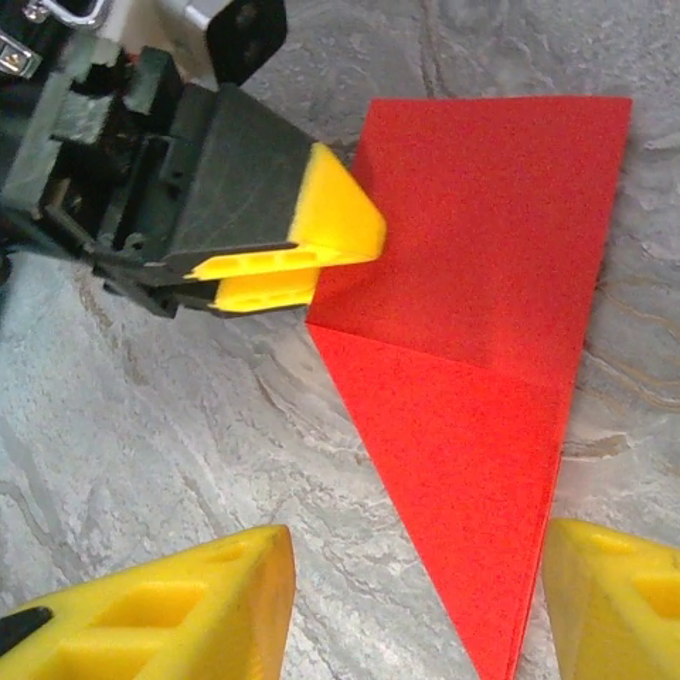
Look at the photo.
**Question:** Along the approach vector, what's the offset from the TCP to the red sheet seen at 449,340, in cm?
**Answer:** Approx. 10.1 cm.

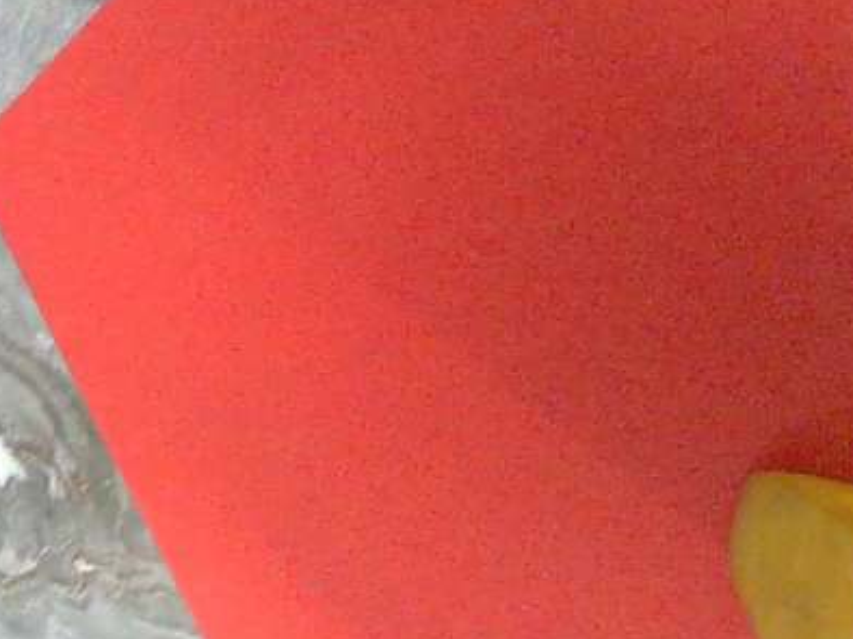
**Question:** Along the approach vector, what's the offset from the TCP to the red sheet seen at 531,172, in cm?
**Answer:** Approx. 2.0 cm.

